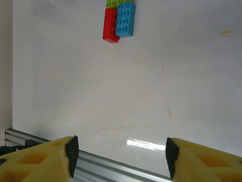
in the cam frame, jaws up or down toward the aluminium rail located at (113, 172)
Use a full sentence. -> Judging by the wrist camera, the tool tip reaches alignment with the aluminium rail located at (113, 172) by moving down.
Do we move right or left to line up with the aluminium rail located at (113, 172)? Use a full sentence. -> For alignment with the aluminium rail located at (113, 172), the direction of travel is left.
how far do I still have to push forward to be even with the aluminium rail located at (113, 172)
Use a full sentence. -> In the pointing direction, the distance still to close between the jaws and the aluminium rail located at (113, 172) is 0.148 m.
